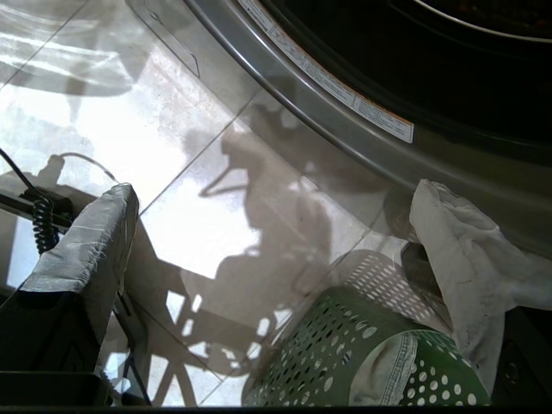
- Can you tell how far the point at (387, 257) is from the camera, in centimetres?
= 69.1
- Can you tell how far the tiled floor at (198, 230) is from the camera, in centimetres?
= 64.6
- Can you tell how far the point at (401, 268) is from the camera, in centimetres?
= 69.9
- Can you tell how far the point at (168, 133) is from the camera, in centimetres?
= 62.7
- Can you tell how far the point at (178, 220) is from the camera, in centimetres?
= 64.1
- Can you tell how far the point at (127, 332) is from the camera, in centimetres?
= 45.3
